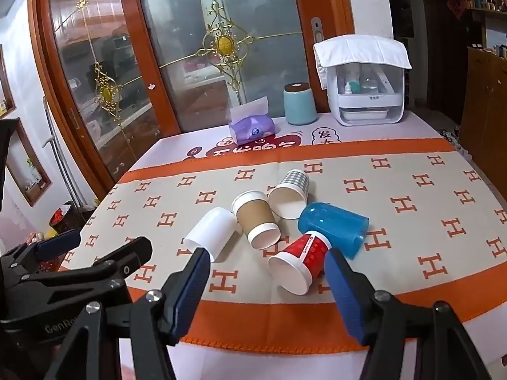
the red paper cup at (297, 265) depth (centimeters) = 26.9
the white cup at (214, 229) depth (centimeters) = 37.2
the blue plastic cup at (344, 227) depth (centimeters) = 31.6
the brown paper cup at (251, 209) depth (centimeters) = 37.2
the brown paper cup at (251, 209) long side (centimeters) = 10.2
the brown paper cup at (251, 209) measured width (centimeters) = 5.7
